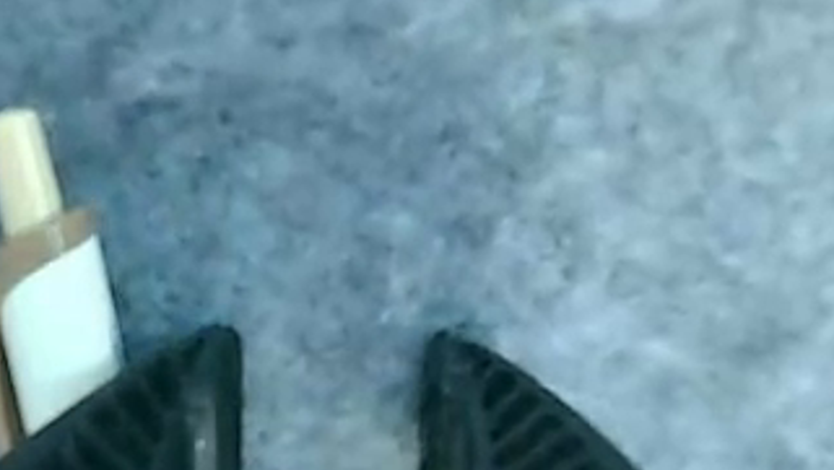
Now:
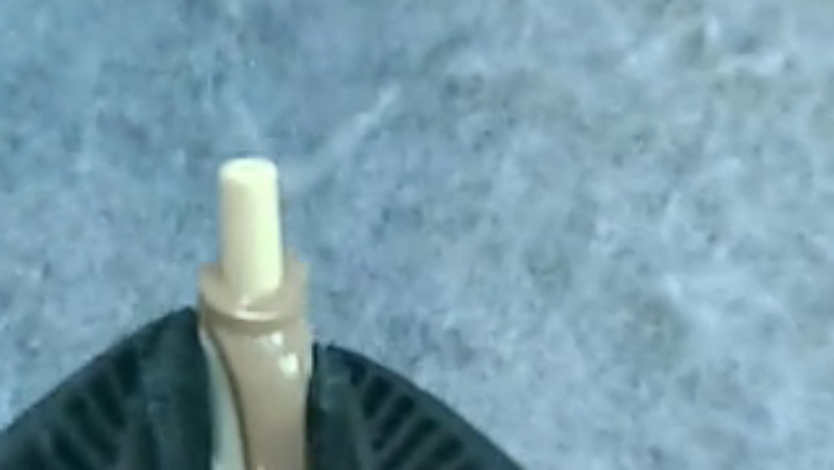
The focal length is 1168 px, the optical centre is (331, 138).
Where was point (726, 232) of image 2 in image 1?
[590, 261]
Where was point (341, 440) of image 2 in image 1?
on the gripper
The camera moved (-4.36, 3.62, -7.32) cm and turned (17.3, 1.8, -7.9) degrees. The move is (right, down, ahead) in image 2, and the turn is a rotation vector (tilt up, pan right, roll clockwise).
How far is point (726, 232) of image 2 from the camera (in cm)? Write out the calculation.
Match in image 1: (590, 261)
Lens distortion: small
Corrected for the turn = (590, 261) rotated by (-17.3, -1.8, 7.9) degrees = (526, 674)
Parallax in y = 674 - 232 = 442 px
Pixels from centre = 674 - 138 = 536 px
Depth = (focal length × move down - pixels from centre × move ahead) / parallax = (1168 × 3.62 - 536 × (-7.32)) / 442 = (4228.16 - (-3923.52)) / 442 = 8151.68 / 442 = 18.4 cm
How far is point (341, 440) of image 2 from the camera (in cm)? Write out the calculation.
Match in image 1: it moves with the camera, so can't triangulate
Depth ≈ 11.8 cm
